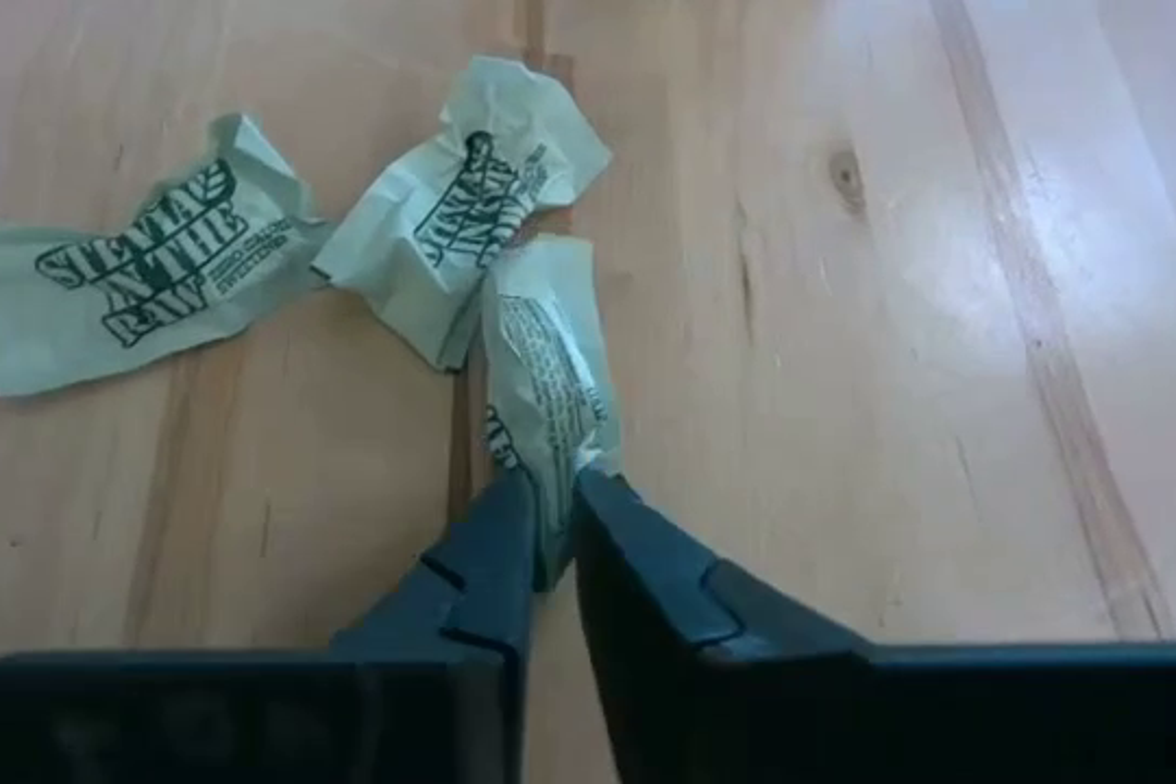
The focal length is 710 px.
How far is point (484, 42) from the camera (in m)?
0.144
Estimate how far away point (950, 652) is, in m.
0.037
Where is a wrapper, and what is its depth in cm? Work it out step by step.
Pixel: (569, 462)
Endpoints: (523, 244), (570, 530)
Size in pixels = sqrt((570 - 523)^2 + (530 - 244)^2) = 290 px
Physical size: about 4.6 cm
Depth = focal length * physical size / size in pixels = 710 * 4.6 / 290 = 11.3 cm
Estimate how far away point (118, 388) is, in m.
0.105
